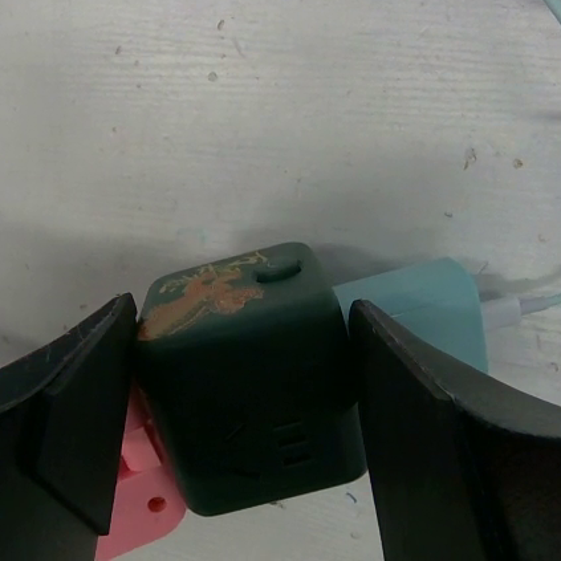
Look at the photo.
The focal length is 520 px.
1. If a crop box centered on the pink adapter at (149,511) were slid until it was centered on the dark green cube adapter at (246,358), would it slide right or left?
right
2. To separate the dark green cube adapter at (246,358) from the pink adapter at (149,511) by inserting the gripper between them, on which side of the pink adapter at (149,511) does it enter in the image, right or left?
right
